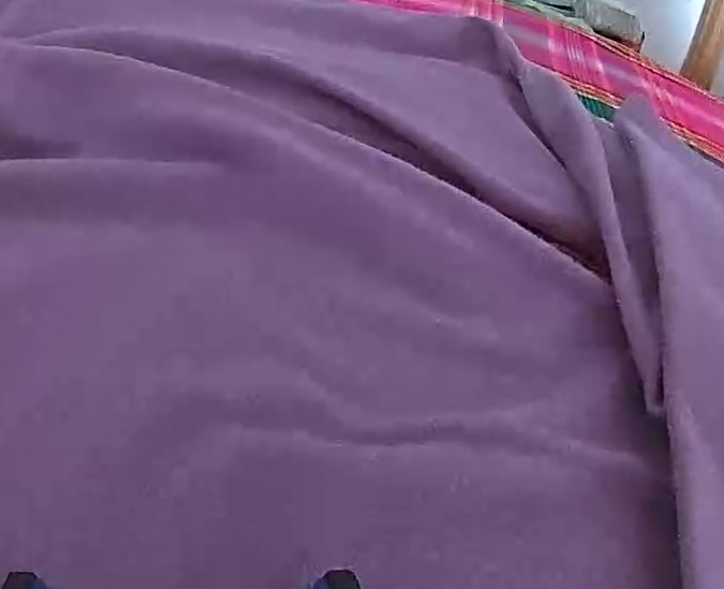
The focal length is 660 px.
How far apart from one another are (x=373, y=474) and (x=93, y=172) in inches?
4.70

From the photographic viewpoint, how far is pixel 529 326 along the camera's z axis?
0.180 m

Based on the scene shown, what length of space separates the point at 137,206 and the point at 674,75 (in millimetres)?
507

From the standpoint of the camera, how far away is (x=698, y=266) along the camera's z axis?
20.2cm

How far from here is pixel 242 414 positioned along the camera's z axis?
5.54 inches

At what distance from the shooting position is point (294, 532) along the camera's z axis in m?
0.126

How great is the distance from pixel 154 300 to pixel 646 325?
0.451 ft

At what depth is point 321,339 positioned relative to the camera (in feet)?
0.530

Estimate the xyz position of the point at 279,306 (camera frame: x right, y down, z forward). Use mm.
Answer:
(-21, 3, 166)

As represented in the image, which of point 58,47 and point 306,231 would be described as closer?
point 306,231

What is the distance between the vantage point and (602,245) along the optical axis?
214 mm

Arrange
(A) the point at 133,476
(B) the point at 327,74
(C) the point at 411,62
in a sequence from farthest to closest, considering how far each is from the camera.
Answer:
(C) the point at 411,62, (B) the point at 327,74, (A) the point at 133,476

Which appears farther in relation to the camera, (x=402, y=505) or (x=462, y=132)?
(x=462, y=132)

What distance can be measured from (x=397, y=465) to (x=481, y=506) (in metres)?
0.021

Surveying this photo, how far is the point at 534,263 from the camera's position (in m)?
0.195

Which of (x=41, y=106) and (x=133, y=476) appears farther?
(x=41, y=106)

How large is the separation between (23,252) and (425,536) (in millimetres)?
126

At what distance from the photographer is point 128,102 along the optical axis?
0.676ft

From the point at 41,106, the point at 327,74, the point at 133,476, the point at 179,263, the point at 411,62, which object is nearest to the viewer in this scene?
the point at 133,476

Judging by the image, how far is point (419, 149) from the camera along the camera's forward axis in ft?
0.763

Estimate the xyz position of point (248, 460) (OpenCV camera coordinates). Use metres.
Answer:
(-0.024, 0.035, 0.134)

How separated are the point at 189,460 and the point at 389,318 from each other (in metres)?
0.065

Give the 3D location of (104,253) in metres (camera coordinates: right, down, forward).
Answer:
(-0.067, -0.012, 0.166)
